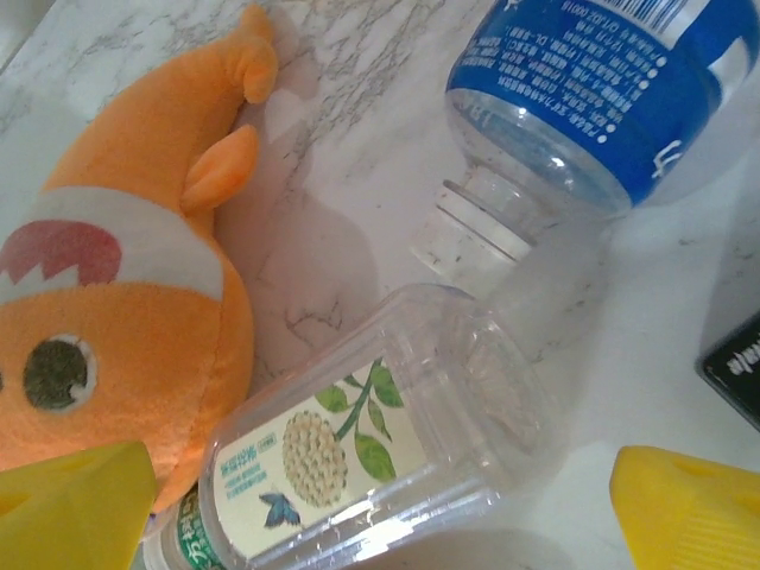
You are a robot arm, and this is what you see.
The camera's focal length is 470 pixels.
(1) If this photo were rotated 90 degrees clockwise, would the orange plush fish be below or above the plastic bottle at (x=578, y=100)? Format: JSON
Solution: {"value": "above"}
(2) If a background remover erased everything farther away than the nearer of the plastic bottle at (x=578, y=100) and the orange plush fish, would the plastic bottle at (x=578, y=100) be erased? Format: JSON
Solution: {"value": "no"}
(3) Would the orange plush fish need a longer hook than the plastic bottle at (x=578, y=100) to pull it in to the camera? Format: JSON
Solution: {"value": "yes"}
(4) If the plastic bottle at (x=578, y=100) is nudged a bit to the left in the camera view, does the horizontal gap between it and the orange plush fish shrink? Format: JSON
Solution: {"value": "yes"}
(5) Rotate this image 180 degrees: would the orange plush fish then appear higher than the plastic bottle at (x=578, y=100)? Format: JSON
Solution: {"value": "yes"}
